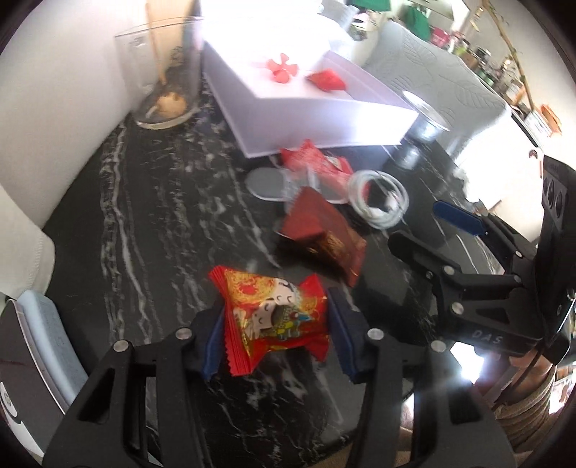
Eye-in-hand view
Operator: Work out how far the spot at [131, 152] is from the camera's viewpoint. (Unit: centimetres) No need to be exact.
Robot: Roughly 16 centimetres
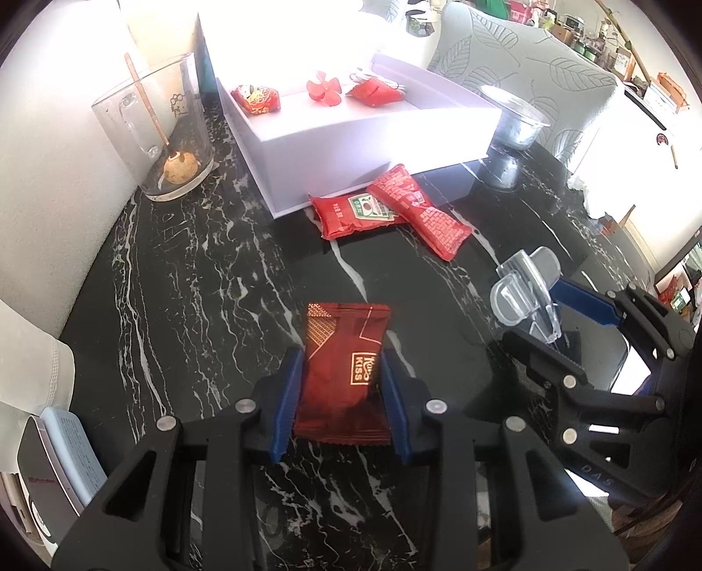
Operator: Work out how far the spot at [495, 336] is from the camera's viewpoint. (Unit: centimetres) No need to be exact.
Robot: Roughly 13 centimetres
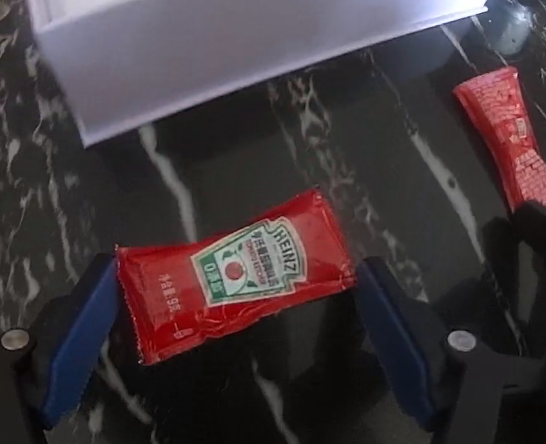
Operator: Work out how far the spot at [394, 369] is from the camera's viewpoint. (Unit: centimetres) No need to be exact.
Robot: Roughly 9 centimetres
